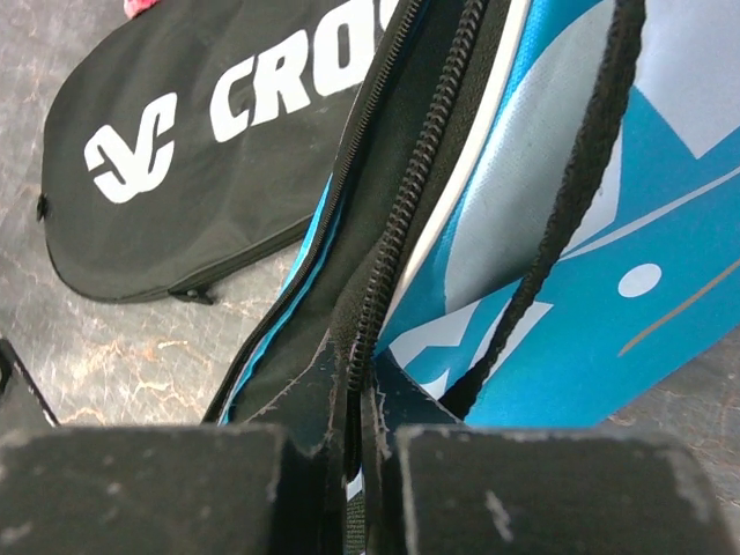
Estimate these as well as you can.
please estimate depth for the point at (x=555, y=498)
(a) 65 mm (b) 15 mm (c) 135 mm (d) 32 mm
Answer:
(d)
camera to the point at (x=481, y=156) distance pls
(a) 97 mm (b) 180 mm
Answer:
(a)
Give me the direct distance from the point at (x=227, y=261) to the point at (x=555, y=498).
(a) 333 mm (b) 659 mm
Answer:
(a)
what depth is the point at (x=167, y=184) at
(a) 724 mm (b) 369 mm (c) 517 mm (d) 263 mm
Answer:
(b)
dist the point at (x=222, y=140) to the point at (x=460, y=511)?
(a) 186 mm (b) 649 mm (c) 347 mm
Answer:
(c)
